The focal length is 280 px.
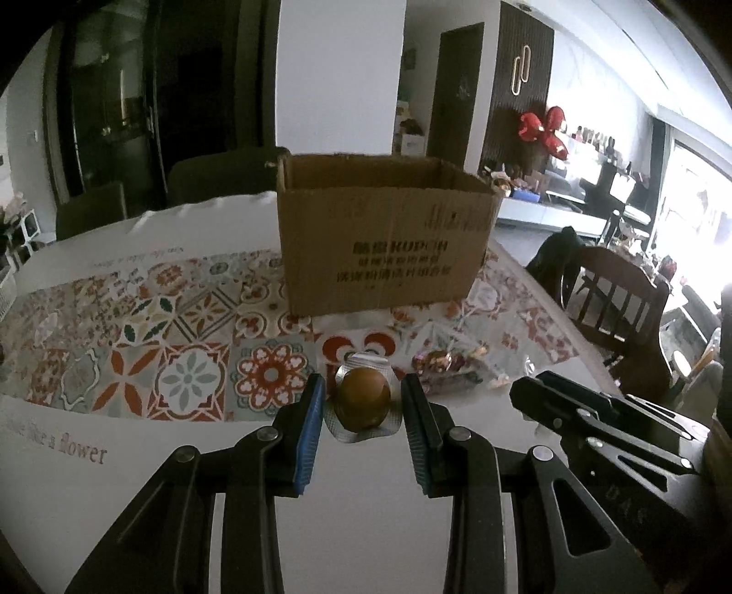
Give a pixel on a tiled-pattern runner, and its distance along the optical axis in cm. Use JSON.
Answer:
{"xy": [137, 347], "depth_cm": 25.4}

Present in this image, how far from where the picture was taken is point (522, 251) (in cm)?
208.5

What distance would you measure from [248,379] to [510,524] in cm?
26.9

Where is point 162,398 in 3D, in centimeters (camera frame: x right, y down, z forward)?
(-19.7, 8.7, 21.5)

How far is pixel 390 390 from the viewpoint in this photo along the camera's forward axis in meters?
0.12

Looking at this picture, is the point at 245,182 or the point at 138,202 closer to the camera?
the point at 245,182

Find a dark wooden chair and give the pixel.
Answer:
(617, 310)

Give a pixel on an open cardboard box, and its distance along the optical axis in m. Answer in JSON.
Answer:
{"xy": [384, 237], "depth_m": 0.261}

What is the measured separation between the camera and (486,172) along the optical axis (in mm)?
2090

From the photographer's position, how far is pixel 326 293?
0.29 meters

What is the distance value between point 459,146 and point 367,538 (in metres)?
3.08

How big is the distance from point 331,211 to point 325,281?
77 millimetres

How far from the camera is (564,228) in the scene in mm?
438

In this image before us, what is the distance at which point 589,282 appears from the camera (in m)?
1.53

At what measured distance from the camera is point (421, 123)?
3.02m

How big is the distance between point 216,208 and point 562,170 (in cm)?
316.5

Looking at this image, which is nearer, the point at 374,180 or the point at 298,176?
the point at 298,176

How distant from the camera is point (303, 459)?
75 millimetres

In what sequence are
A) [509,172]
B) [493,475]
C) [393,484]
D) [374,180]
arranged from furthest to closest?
1. [509,172]
2. [374,180]
3. [393,484]
4. [493,475]

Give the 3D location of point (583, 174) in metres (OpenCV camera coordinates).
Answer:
(2.547, -1.573, 2.214)
